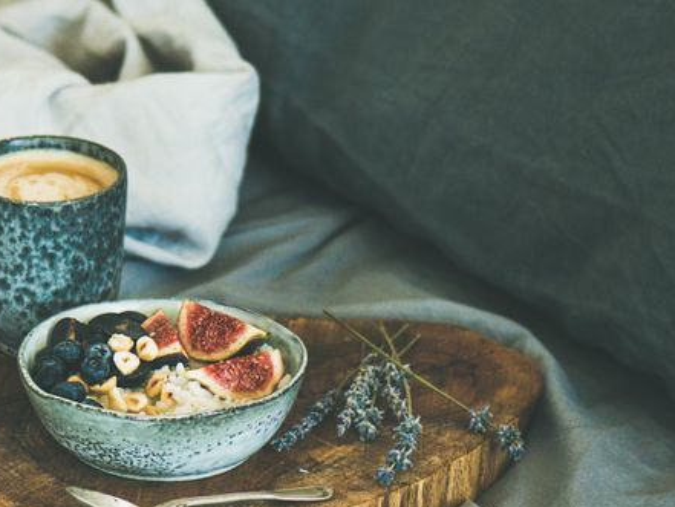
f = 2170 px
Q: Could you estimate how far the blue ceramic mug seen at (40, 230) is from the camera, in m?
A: Approximately 1.149 m
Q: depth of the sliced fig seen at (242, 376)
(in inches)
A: Approximately 43.3 in
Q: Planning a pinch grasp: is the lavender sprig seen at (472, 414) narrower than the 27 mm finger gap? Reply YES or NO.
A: NO
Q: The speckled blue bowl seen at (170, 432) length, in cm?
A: Approximately 12.6 cm
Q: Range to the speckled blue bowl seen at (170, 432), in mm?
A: Approximately 1050 mm
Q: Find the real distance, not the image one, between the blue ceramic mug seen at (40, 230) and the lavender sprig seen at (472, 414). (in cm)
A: Approximately 24.9 cm
